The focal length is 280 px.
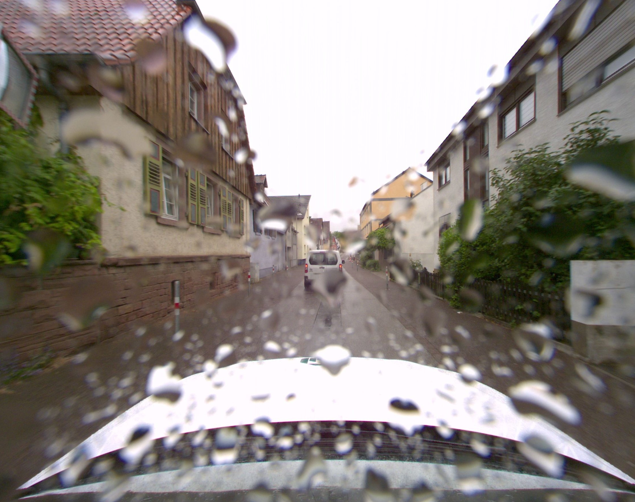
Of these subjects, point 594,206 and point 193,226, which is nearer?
point 594,206

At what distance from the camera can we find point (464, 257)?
667 centimetres

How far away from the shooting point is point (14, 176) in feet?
10.7

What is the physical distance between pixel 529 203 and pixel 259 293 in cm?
840

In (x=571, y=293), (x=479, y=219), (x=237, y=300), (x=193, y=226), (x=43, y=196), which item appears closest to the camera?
(x=43, y=196)

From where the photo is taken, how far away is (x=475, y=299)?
21.2ft

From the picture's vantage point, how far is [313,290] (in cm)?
1200

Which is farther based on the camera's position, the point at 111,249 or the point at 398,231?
the point at 398,231

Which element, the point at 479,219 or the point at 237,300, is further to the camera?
the point at 237,300

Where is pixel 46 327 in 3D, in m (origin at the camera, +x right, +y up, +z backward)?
(-3.56, -0.99, -3.66)

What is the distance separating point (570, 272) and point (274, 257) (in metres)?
19.3

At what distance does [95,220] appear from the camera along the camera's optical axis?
430 centimetres

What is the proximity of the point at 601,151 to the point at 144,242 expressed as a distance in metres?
8.33

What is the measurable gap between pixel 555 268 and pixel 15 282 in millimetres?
7438

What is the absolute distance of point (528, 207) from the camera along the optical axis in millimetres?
4602

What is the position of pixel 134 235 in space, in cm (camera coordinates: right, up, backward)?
(-340, 29, -518)

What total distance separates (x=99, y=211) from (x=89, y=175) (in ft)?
1.96

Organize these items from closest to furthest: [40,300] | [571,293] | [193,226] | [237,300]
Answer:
[40,300]
[571,293]
[193,226]
[237,300]

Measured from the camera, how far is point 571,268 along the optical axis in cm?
385

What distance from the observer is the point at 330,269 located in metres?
12.1

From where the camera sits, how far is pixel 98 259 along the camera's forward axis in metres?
4.30

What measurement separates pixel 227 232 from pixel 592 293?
967 centimetres

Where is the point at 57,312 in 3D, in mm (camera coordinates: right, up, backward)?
(-3487, -821, -3741)
